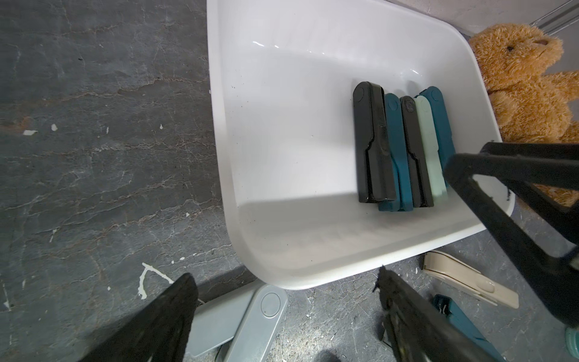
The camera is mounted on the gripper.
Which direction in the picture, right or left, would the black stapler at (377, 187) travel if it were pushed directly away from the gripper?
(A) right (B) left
(A) right
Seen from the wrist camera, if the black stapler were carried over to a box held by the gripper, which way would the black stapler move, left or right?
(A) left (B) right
(A) left
